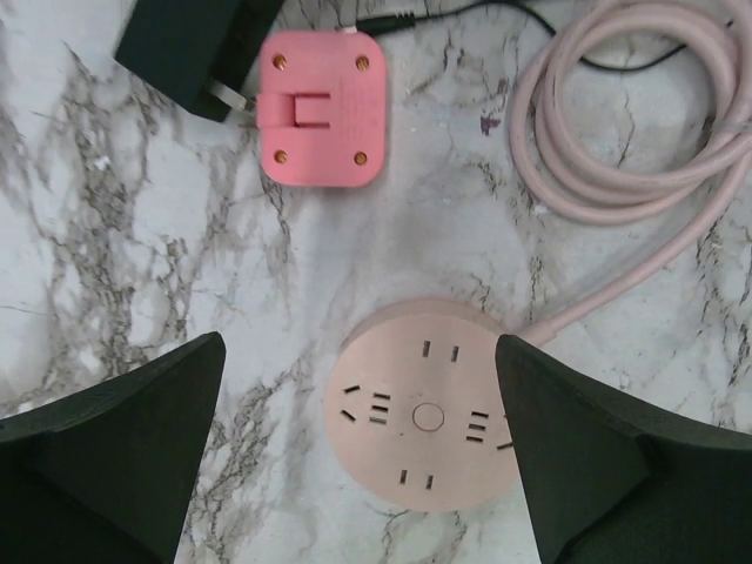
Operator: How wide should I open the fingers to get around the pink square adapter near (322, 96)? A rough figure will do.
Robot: 57 mm.
